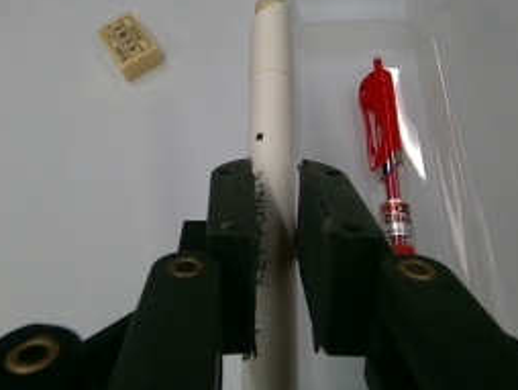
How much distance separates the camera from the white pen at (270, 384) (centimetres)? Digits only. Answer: 8.0
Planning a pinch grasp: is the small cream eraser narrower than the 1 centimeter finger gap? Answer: nope
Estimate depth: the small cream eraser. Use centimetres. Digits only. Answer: 23.3
